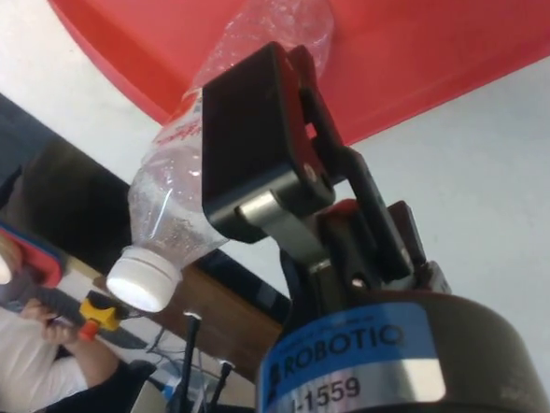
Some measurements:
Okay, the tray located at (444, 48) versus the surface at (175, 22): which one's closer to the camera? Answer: The tray located at (444, 48)
